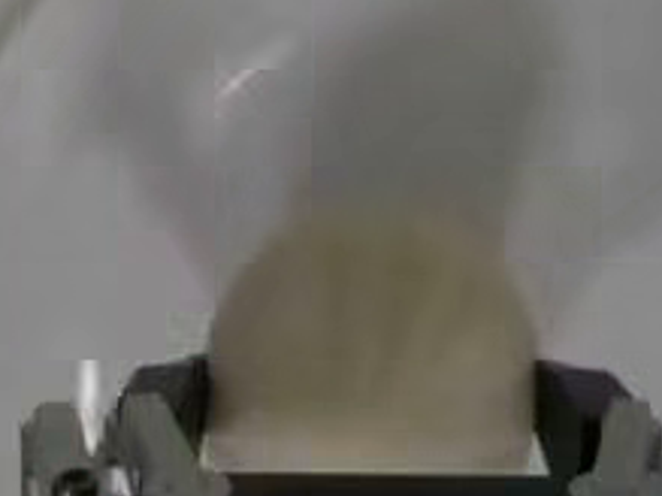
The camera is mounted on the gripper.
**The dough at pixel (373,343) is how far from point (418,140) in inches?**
2.6 inches.

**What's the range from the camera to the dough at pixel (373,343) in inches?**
8.8 inches.

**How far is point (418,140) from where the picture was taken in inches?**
10.4 inches.

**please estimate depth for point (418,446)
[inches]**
8.6 inches.

